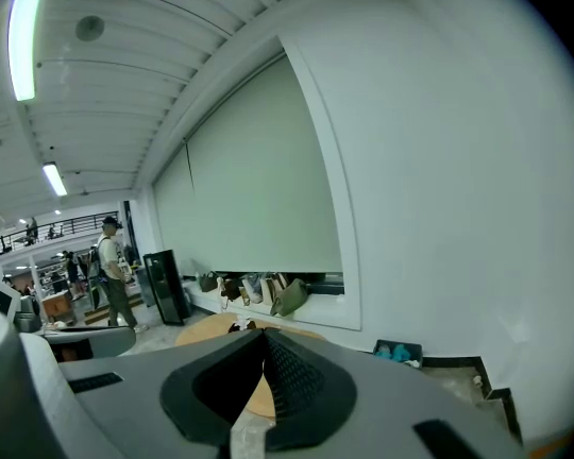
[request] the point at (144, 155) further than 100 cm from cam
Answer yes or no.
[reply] yes
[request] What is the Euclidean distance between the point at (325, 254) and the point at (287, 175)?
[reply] Somewhere around 68.0 cm.
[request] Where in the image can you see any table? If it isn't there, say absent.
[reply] (204, 332)
